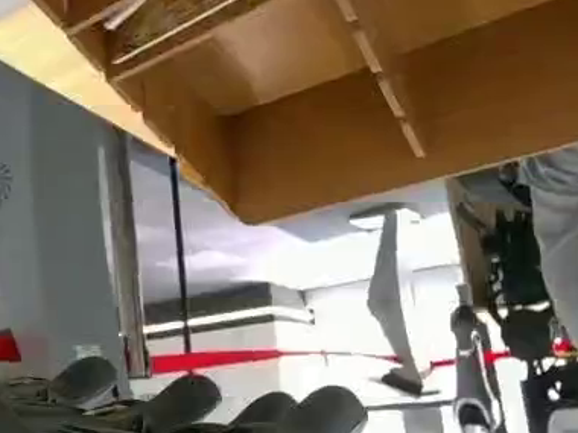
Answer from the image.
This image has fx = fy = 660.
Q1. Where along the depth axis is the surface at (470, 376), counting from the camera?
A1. It's about 199.3 cm away.

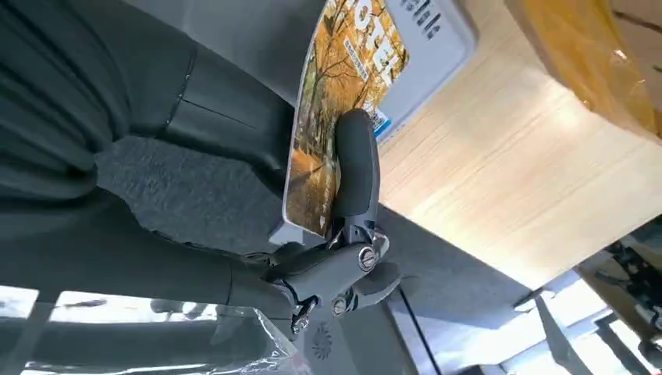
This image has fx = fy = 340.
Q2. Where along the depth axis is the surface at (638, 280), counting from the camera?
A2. It's about 146.4 cm away.

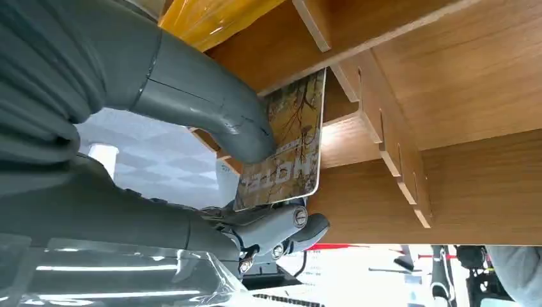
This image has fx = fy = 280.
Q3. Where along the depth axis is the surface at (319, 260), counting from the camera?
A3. It's about 537.0 cm away.

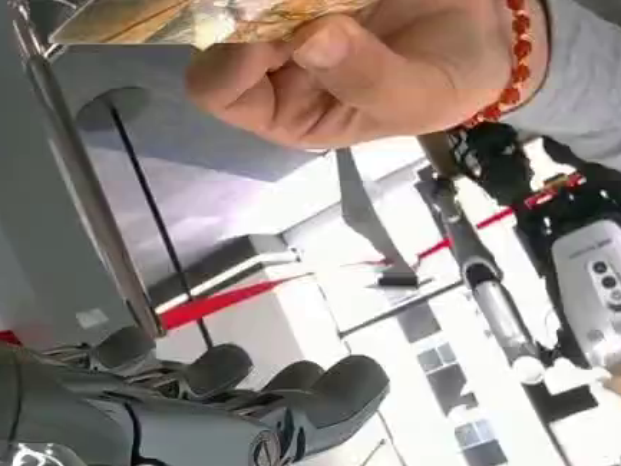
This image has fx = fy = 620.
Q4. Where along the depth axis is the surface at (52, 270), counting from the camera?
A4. It's about 101.7 cm away.

